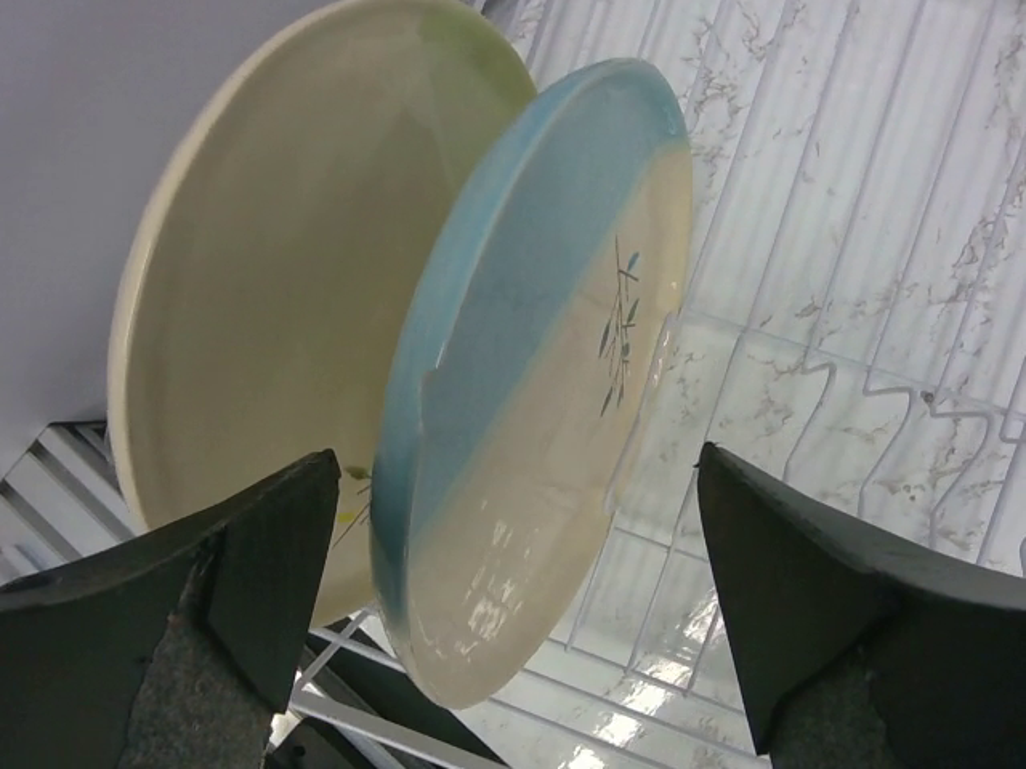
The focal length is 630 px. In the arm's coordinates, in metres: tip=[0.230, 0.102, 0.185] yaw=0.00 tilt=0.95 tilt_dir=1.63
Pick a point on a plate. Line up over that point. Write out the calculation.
Plate: pixel (529, 364)
Spot straight below the gripper: (527, 457)
Gap right in the image ≈ 0.002 m
Gap up in the image ≈ 0.027 m
Image right, in the arm's axes = (cos(yaw), sin(yaw)) = (cos(0.00), sin(0.00)) = (1.000, 0.000)
Image up, in the arm's axes = (-sin(yaw), cos(yaw)) = (0.000, 1.000)
Move = gap right × image right + gap up × image up = 0.002 × (1.000, 0.000) + 0.027 × (0.000, 1.000) = (0.002, 0.027) m
New position = tip + move = (0.230, 0.102) + (0.002, 0.027) = (0.232, 0.129) m
Distance to move = √(0.002² + 0.027²) = 0.027 m
Lined up already (within 0.02 m)? 0.027 ≥ 0.02, so no
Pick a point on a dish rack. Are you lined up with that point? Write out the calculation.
Dish rack: pixel (850, 353)
Spot straight below the gripper: (527, 457)
Gap right in the image ≈ 0.152 m
Gap up in the image ≈ 0.046 m
Image right, in the arm's axes = (cos(yaw), sin(yaw)) = (cos(0.00), sin(0.00)) = (1.000, 0.000)
Image up, in the arm's axes = (-sin(yaw), cos(yaw)) = (0.000, 1.000)
Move = gap right × image right + gap up × image up = 0.152 × (1.000, 0.000) + 0.046 × (0.000, 1.000) = (0.152, 0.046) m
New position = tip + move = (0.230, 0.102) + (0.152, 0.046) = (0.382, 0.148) m
Distance to move = √(0.152² + 0.046²) = 0.159 m
Lined up (within 0.02 m)? 0.159 ≥ 0.02, so no
